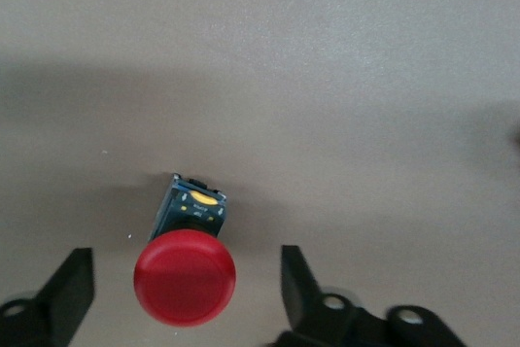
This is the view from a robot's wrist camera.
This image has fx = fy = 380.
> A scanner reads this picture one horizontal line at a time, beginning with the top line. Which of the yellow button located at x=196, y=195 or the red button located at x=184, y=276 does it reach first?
the yellow button
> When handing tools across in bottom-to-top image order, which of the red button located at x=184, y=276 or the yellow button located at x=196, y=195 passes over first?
the red button
